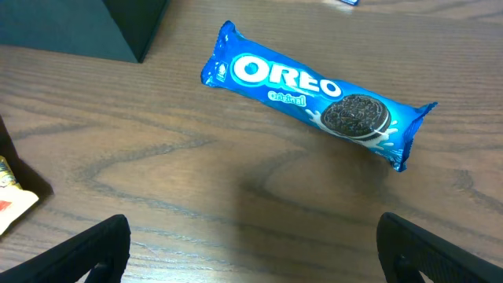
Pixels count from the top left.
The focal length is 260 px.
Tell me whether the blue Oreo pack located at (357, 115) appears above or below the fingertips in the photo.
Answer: above
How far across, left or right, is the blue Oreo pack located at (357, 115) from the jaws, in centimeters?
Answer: 7.8 centimetres to the right
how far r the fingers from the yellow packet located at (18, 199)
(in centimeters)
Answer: 19.3 centimetres
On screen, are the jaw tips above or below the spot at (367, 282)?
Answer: above
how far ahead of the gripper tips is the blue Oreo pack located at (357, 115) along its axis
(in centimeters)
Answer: 10.6 centimetres
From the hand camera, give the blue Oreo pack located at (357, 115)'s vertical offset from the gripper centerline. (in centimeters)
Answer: 1.1 centimetres up
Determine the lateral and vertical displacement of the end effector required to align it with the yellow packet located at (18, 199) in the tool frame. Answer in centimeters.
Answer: 17.1 centimetres to the left, 4.6 centimetres down
